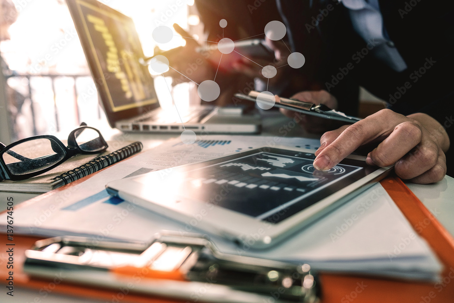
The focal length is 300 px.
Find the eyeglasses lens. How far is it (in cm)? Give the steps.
Position in the image: (89, 140)
Endpoints: (75, 132), (105, 148)
Apparent size = sqrt((105 - 75)^2 + (148 - 132)^2) = 34 px
Physical size: about 4.8 cm
Depth = focal length * physical size / apparent size = 300 * 4.8 / 34 = 42.4 cm
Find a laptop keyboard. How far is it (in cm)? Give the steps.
Position in the image: (175, 118)
Endpoints: (136, 121), (212, 110)
Apparent size = sqrt((212 - 136)^2 + (121 - 110)^2) = 77 px
Physical size: about 17.7 cm
Depth = focal length * physical size / apparent size = 300 * 17.7 / 77 = 69.0 cm
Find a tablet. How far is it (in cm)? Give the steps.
Position in the image: (249, 192)
Endpoints: (109, 192), (383, 176)
Apparent size = sqrt((383 - 109)^2 + (192 - 176)^2) = 274 px
Physical size: about 23.4 cm
Depth = focal length * physical size / apparent size = 300 * 23.4 / 274 = 25.6 cm
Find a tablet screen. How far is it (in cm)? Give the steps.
Position in the image: (265, 182)
Endpoints: (134, 180), (377, 167)
Apparent size = sqrt((377 - 134)^2 + (180 - 167)^2) = 243 px
Physical size: about 22.9 cm
Depth = focal length * physical size / apparent size = 300 * 22.9 / 243 = 28.3 cm
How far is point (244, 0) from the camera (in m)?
0.796
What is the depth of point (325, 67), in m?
0.717
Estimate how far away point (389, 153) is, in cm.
32.1
